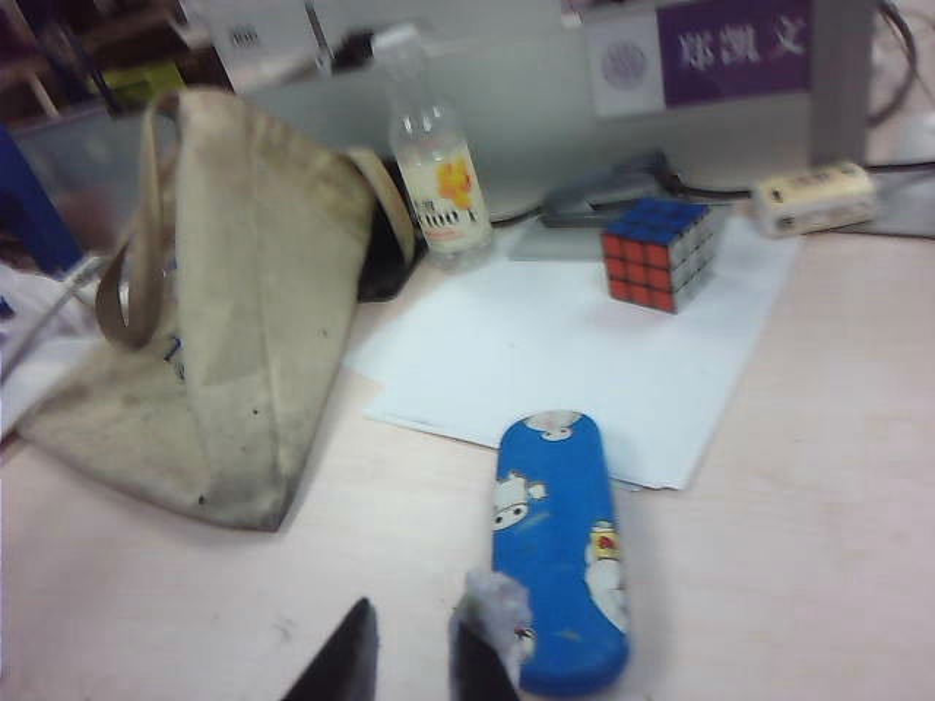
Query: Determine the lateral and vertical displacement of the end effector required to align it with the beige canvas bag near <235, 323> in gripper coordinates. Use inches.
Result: left by 6.7 in / down by 6.0 in
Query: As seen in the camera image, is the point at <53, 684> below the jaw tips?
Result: yes
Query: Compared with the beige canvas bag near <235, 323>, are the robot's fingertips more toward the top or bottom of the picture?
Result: bottom
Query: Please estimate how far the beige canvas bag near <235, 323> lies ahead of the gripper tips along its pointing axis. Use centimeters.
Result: 35.1 cm
